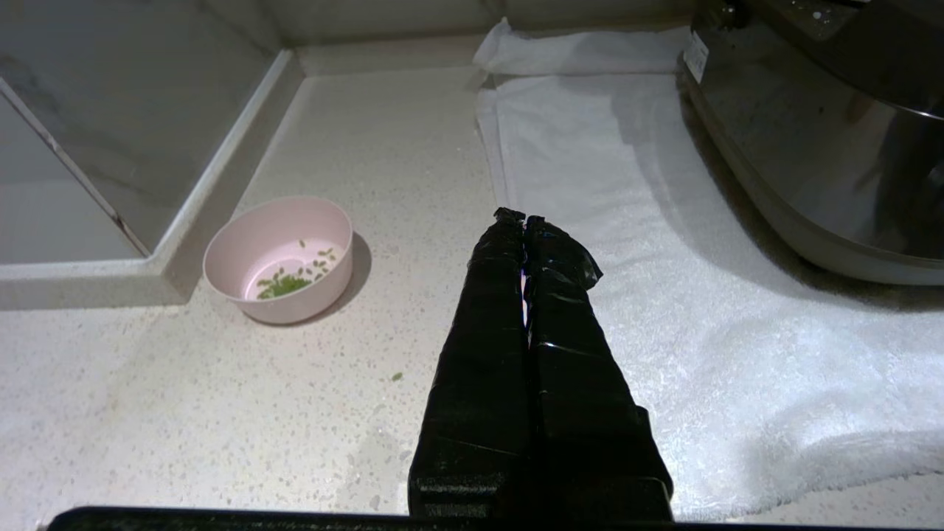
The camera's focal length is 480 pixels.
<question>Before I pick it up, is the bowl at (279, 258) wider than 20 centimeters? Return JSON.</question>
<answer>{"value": false}</answer>
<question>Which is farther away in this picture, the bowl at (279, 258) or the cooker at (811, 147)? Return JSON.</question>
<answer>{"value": "bowl"}</answer>
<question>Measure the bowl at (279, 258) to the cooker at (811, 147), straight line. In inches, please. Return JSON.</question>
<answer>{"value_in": 16.3}</answer>
